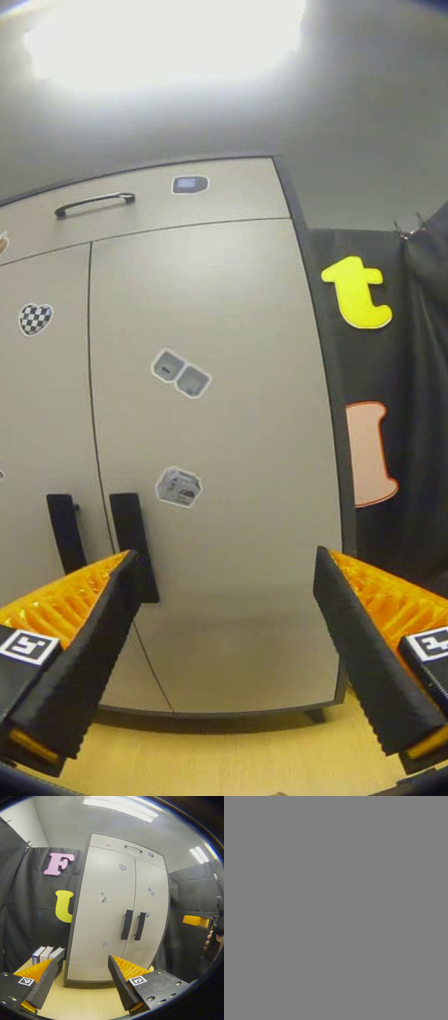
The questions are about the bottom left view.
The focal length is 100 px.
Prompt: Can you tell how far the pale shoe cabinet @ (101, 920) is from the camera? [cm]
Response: It's roughly 42.2 centimeters from the lens.

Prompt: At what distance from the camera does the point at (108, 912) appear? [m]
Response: That's 0.433 meters.

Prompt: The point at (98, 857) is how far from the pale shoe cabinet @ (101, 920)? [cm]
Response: Estimated: 33.8 centimeters.

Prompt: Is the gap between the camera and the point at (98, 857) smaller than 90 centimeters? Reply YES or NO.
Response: YES

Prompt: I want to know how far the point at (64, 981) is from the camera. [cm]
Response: 43.1 centimeters.

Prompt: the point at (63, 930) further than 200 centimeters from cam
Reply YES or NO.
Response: NO

